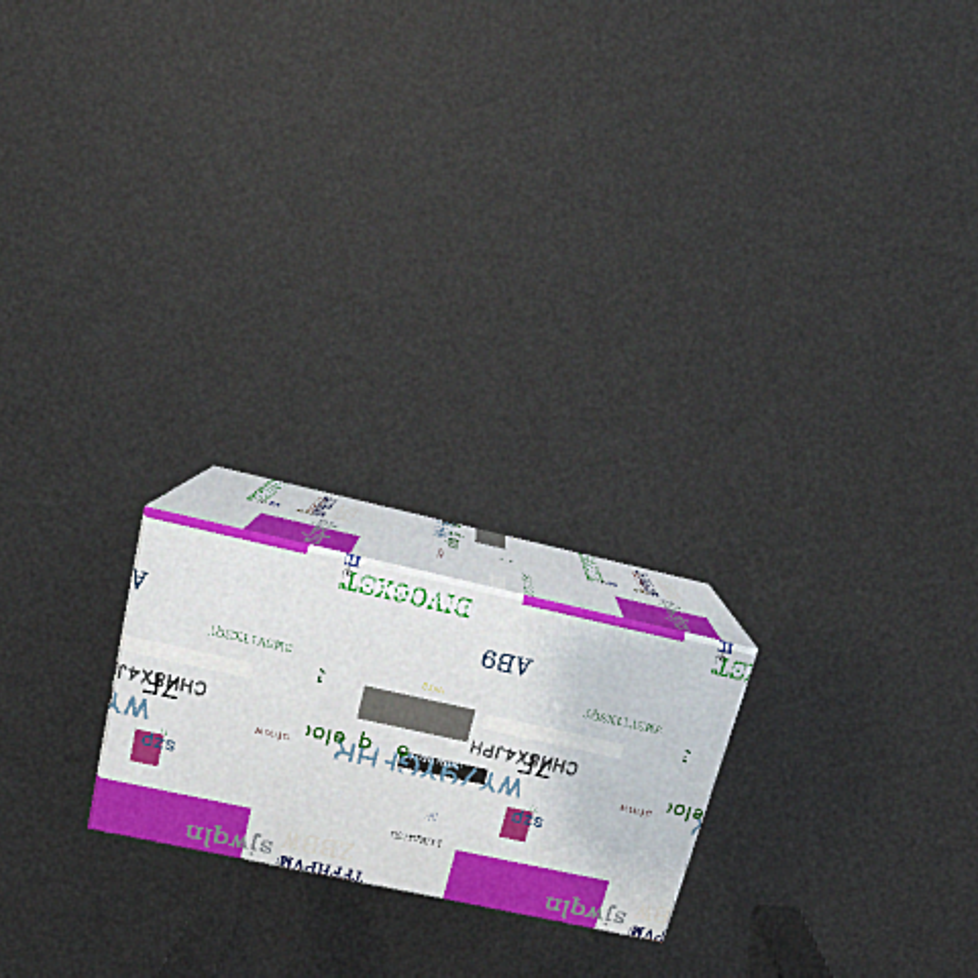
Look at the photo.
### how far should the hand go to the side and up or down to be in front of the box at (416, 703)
You'd go 1.2 cm to the left and 3.9 cm up.

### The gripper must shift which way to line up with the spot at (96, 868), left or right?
Left, no doubt.

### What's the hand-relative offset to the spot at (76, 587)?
Go 7.6 cm to the left, 4.8 cm up and 3.4 cm forward.

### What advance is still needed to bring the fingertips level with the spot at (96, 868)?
3.6 cm forward.

